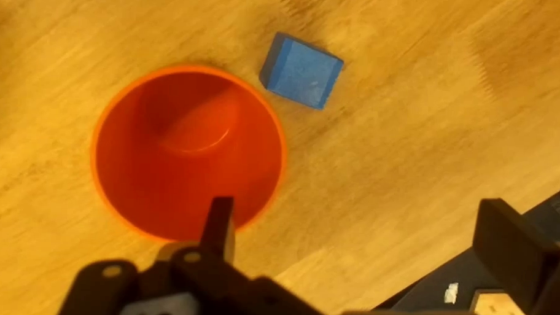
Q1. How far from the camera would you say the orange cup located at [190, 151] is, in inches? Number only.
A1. 10.3

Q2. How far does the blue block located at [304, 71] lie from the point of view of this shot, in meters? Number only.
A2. 0.231

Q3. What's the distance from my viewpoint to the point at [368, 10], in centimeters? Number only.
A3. 25.6

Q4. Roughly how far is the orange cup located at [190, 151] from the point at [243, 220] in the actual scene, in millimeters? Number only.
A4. 81

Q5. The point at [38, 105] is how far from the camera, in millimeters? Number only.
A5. 241

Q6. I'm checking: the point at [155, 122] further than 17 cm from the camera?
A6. Yes

